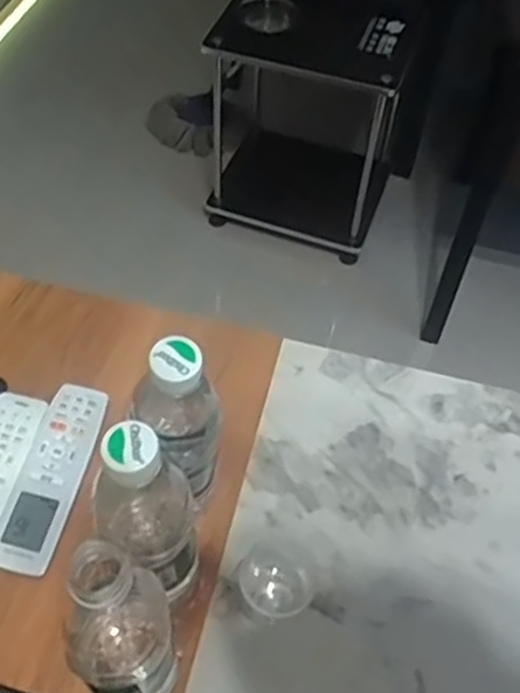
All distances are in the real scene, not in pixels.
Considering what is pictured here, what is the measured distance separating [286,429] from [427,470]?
128 millimetres

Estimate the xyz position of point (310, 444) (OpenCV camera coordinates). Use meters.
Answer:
(0.045, 0.087, 0.654)

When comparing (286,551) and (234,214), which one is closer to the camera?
(286,551)

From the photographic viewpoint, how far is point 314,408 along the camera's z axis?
2.230 feet

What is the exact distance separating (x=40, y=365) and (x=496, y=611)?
45.5 cm

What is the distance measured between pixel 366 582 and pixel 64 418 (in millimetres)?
285

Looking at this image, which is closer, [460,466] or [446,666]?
[446,666]

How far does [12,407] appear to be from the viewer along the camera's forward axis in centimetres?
63.3

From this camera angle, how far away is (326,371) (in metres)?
0.698

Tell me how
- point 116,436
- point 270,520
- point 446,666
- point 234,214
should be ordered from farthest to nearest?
point 234,214, point 270,520, point 446,666, point 116,436

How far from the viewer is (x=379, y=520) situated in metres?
0.616

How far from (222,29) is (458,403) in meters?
1.044

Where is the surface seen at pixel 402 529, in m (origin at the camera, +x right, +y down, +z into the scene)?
(0.118, 0.152, 0.613)

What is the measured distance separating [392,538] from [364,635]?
0.081 meters

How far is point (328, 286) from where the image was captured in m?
1.909

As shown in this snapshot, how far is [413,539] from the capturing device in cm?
60.9

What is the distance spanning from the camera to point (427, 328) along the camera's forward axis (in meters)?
1.683

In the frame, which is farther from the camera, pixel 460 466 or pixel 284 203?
pixel 284 203

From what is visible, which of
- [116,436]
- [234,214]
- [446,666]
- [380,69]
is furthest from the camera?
[234,214]

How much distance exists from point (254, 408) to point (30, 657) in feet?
0.900

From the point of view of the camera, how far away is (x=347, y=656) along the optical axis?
1.825 ft

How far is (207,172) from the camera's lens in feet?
6.695

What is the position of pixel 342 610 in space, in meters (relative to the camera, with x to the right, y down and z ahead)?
(0.064, 0.204, 0.575)
